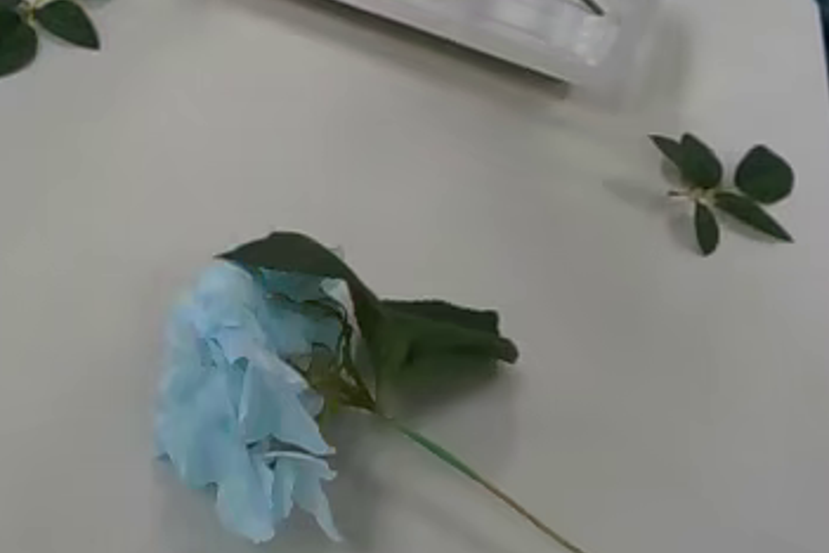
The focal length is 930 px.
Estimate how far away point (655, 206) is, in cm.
63.9
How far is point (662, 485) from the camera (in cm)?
47.1
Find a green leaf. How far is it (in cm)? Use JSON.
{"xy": [72, 22], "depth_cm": 65.9}
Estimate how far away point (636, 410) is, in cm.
50.5
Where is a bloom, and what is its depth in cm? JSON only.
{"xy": [232, 405], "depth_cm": 38.6}
